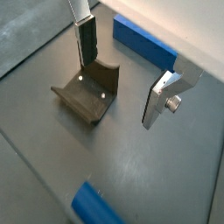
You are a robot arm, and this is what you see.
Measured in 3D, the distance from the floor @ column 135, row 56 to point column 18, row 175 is 14.6 inches.
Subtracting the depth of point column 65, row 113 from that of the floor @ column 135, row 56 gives 3.7 inches.
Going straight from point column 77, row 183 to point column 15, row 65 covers 12.4 inches.
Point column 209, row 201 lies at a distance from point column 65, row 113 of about 12.8 inches.
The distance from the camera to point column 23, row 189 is 9.0 inches.
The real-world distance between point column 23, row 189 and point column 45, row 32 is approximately 14.0 inches.
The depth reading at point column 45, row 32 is 17.0 inches.
